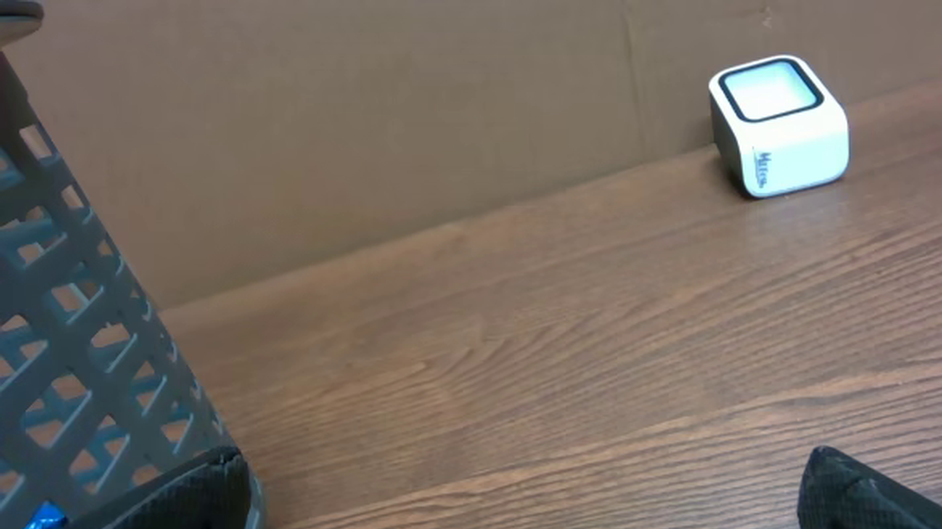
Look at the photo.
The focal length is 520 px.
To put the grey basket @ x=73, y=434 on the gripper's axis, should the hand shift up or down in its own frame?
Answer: down
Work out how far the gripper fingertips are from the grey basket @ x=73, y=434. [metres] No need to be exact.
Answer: 0.17
